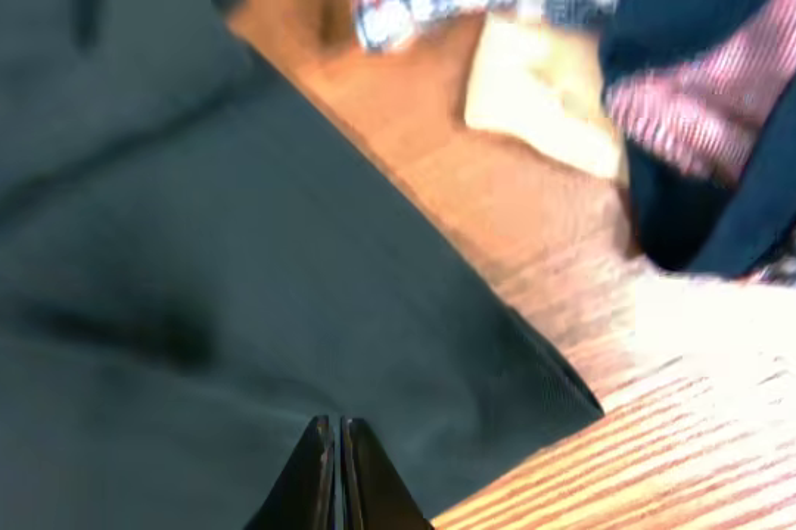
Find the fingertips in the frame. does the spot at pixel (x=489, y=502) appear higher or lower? The spot at pixel (x=489, y=502) is lower in the frame.
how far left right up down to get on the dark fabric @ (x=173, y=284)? In the plane perpendicular to the gripper's axis, the tool must move to align with the dark fabric @ (x=173, y=284) by 5.5 cm to the left and 0.3 cm up.
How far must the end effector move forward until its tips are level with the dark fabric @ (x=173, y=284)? The remaining forward travel before the fingers are even with the dark fabric @ (x=173, y=284) is 6.2 cm.
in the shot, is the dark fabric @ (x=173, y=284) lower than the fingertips No.
